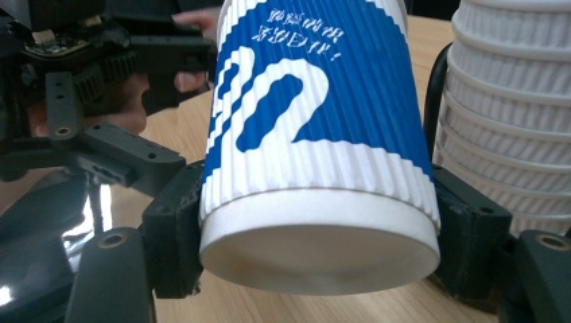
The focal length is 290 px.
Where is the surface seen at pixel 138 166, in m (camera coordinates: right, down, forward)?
(-0.054, 0.002, 0.108)

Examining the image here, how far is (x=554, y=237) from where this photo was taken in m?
0.063

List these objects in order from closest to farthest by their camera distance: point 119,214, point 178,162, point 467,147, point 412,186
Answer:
point 412,186
point 178,162
point 467,147
point 119,214

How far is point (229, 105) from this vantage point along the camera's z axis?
2.82 inches

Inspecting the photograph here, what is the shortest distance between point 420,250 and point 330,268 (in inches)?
0.94

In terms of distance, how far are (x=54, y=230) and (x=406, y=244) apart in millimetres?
384

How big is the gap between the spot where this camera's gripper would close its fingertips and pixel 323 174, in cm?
5.6

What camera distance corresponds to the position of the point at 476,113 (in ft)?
0.397

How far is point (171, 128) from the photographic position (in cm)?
41.8

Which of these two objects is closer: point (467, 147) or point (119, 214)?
point (467, 147)

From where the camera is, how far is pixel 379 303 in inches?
7.29

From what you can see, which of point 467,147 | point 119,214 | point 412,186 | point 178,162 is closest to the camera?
point 412,186

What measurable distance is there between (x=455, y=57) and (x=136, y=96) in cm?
17.2

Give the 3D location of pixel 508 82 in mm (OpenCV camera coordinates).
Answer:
(80, -28, 105)

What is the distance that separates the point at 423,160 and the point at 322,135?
0.087ft

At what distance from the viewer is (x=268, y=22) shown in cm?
7.5

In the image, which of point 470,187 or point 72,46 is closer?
point 470,187

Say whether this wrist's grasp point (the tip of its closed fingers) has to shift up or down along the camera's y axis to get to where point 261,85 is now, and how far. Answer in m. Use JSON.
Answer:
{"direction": "up", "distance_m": 0.024}

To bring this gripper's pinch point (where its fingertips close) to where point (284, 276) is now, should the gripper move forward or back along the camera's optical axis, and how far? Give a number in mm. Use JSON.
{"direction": "back", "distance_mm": 29}

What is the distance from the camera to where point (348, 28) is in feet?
0.235

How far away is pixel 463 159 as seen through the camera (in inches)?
5.40

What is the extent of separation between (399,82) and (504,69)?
0.062 metres

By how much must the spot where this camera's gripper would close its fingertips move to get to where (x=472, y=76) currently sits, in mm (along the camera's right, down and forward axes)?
(66, -41, 4)

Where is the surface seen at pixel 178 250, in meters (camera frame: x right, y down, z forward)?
(-0.024, 0.021, 0.067)

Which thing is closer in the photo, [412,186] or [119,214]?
[412,186]

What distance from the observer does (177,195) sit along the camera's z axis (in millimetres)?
72
